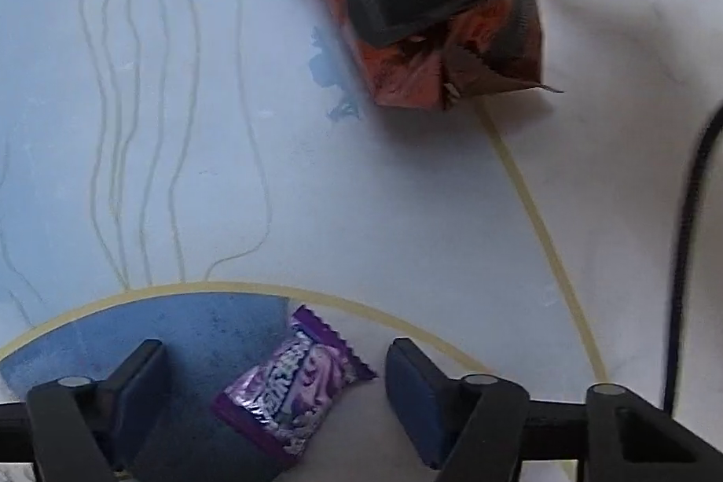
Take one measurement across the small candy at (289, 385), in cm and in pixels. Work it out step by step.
Physical span ≈ 2.3 cm
Edge pixels: (264, 362), (324, 417)
Span in pixels = √((324 - 264)² + (417 - 362)²) = 81 px
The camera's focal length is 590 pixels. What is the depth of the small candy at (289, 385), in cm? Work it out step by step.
Distance from the camera = focal length × physical span / span in pixels = 590 × 2.3 / 81 = 16.8 cm
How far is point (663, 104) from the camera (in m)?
0.188
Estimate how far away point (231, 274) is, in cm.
17.4
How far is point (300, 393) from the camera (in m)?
0.155
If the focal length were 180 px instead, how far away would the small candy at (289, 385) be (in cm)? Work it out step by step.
Distance from the camera = focal length × physical span / span in pixels = 180 × 2.3 / 81 = 5.1 cm
